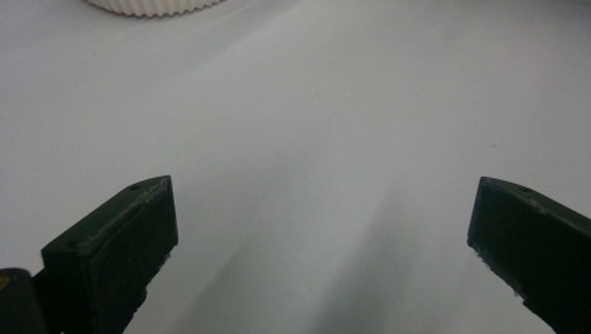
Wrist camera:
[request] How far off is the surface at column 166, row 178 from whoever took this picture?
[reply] 85 mm.
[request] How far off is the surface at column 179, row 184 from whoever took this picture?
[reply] 142 mm.
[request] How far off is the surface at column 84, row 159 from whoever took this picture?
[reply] 146 mm.
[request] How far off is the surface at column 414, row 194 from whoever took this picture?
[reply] 151 mm.
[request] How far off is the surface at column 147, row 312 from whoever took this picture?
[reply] 110 mm.
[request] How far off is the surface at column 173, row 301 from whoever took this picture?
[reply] 113 mm.
